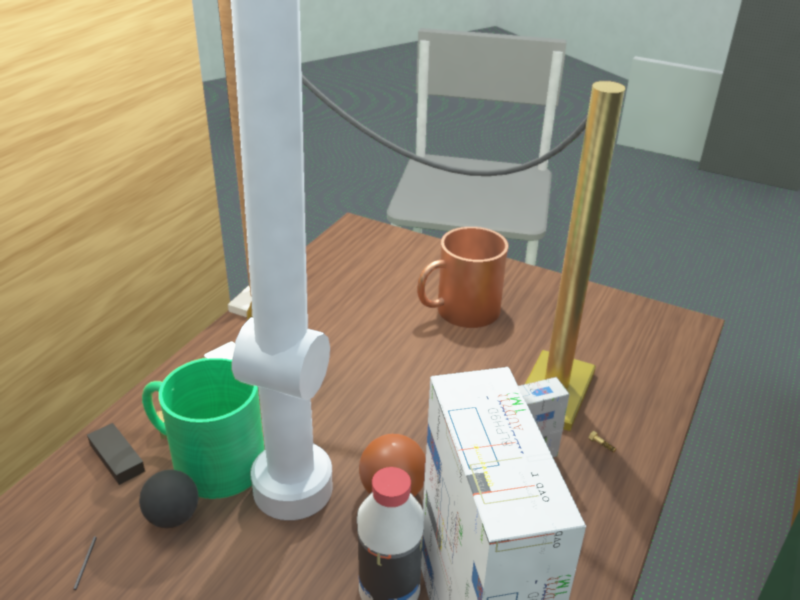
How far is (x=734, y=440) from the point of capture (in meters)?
2.15

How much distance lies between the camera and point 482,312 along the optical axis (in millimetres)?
1001

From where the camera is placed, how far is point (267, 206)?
0.59 m

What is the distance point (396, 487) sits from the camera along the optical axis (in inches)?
24.35

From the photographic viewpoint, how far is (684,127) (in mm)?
3523

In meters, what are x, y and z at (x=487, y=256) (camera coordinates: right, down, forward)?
(0.114, -0.057, 1.036)

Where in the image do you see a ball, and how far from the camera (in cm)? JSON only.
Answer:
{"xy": [168, 498], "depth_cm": 71.9}

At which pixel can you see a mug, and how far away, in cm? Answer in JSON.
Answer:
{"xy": [213, 441], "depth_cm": 73.5}

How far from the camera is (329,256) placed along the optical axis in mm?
1145

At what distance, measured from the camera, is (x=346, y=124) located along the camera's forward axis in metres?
3.84

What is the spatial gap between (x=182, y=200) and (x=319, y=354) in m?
0.72

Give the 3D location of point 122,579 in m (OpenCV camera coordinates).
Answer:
(-0.245, 0.247, 0.703)

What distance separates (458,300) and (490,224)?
1.19 metres

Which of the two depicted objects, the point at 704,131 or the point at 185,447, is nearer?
the point at 185,447

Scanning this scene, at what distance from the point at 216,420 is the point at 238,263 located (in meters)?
2.15

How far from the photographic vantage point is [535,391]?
785 millimetres

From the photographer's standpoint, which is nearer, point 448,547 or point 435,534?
point 448,547

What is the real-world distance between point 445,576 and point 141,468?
1.155ft

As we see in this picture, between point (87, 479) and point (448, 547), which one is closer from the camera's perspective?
point (448, 547)
